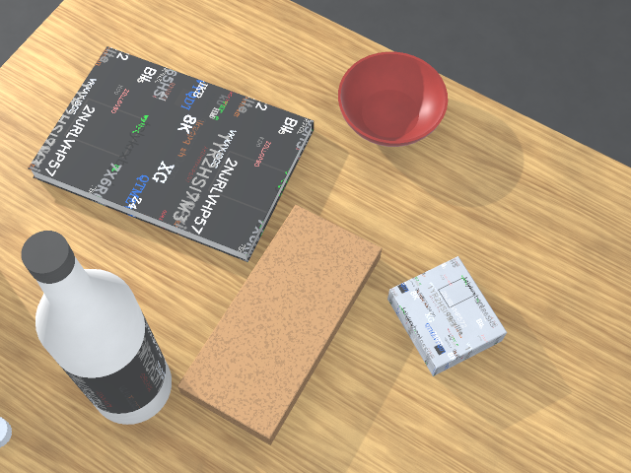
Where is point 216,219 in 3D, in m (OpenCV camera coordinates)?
(-0.099, -0.017, 0.884)

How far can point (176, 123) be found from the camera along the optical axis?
933 mm

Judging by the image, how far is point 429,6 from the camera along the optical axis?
6.385 ft

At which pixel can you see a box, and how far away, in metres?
[280, 323], 0.829 metres

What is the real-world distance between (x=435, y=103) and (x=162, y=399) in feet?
1.38

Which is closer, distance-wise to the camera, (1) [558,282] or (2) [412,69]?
(1) [558,282]

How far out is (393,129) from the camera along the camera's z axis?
95.0 cm

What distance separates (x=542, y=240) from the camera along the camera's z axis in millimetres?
898

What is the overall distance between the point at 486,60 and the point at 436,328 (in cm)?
118.0

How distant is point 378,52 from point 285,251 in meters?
0.28

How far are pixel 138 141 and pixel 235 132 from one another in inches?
3.99

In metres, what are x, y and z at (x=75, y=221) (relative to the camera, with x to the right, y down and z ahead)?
(-0.246, -0.016, 0.905)

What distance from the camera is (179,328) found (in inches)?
33.66

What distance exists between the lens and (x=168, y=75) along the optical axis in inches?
37.79

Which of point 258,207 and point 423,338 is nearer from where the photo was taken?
point 423,338

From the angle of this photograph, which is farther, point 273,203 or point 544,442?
point 273,203

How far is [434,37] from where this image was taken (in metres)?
1.91

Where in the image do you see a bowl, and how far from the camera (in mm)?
[392,99], 967 mm

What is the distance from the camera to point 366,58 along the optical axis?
951 mm
